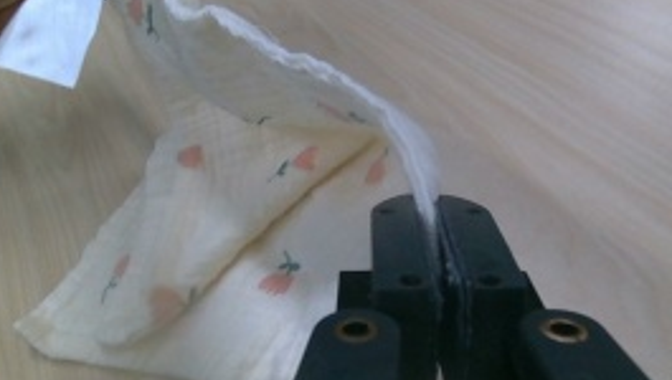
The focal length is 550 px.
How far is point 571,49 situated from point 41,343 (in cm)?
31.1

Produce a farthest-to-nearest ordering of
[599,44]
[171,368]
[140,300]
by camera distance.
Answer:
[599,44]
[140,300]
[171,368]

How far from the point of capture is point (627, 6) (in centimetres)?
30.8

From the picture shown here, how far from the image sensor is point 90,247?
0.307 metres

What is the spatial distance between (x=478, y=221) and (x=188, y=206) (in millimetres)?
210

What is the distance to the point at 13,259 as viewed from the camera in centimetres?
32.3

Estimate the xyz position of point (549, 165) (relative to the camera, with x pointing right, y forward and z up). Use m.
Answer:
(0.099, 0.248, 0.011)

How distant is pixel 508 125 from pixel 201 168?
0.521 ft

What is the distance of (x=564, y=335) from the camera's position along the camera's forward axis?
68mm

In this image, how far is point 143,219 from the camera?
0.959 feet

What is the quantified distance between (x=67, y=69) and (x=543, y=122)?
0.217 m

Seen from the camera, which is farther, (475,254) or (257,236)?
(257,236)

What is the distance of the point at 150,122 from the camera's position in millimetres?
376

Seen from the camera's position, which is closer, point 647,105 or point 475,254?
point 475,254

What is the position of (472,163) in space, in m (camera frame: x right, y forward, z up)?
(0.067, 0.264, 0.013)

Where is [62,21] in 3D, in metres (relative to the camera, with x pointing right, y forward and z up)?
(-0.114, 0.241, 0.070)

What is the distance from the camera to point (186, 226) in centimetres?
27.4

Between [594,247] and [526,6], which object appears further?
[526,6]

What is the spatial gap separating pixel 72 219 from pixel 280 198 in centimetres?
14.3

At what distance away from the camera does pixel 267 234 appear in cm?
26.5

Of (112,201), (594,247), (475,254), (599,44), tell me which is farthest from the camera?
(112,201)

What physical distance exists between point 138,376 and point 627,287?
20.4 centimetres

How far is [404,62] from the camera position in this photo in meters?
0.336
